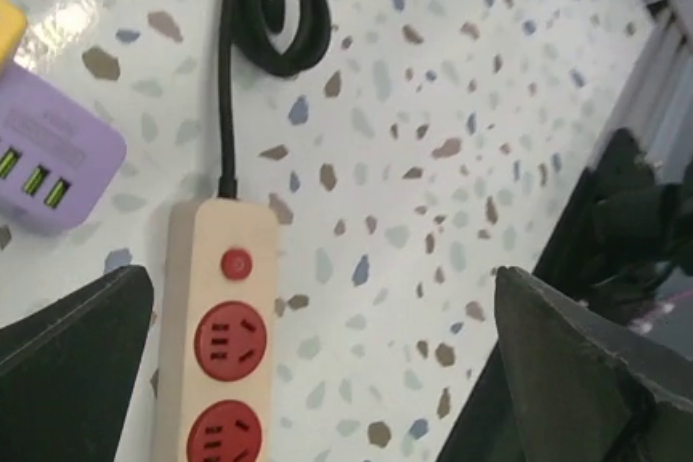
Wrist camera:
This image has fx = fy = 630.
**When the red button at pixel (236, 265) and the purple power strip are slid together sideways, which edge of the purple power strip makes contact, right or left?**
Right.

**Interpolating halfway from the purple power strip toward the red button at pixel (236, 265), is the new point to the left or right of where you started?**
Right.

